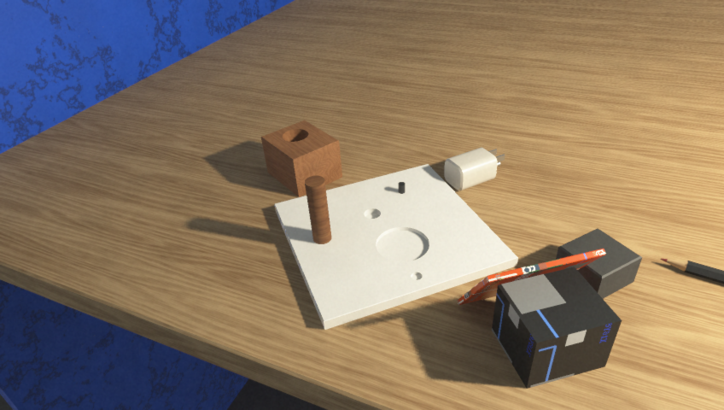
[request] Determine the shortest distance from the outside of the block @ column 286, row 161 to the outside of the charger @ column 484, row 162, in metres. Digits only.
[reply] 0.108
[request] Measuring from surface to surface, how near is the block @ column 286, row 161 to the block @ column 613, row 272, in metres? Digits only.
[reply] 0.237
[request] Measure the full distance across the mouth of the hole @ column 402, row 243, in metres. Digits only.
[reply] 0.046
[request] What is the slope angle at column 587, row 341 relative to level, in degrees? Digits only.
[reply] 90
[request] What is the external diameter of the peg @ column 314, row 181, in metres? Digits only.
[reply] 0.017
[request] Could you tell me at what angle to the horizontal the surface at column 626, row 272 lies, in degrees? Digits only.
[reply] 90
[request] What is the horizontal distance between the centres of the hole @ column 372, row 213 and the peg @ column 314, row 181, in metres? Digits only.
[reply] 0.056
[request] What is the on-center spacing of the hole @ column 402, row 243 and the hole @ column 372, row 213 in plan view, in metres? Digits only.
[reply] 0.052
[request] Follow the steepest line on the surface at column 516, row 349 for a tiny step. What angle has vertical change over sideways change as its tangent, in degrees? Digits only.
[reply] 90
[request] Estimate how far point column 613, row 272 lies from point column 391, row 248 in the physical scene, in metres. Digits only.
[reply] 0.173
